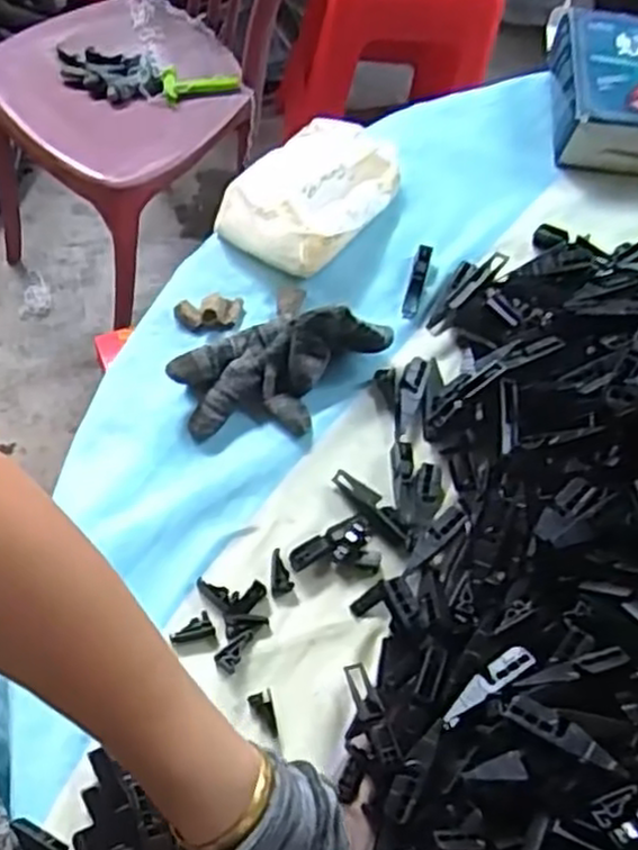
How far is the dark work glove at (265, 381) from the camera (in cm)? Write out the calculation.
Endpoints: (190, 416), (393, 339)
Actual size ≈ 15.8 cm
Size in the image = √((393 - 190)² + (416 - 339)²) = 217 px
Focal length ≈ 820 px
Depth = focal length × actual size / size in the image = 820 × 15.8 / 217 = 59.7 cm
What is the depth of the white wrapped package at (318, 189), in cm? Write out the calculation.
Endpoints: (246, 255), (371, 134)
Actual size ≈ 14.1 cm
Size in the image = √((371 - 246)² + (255 - 134)²) = 174 px
Depth = focal length × actual size / size in the image = 820 × 14.1 / 174 = 66.4 cm
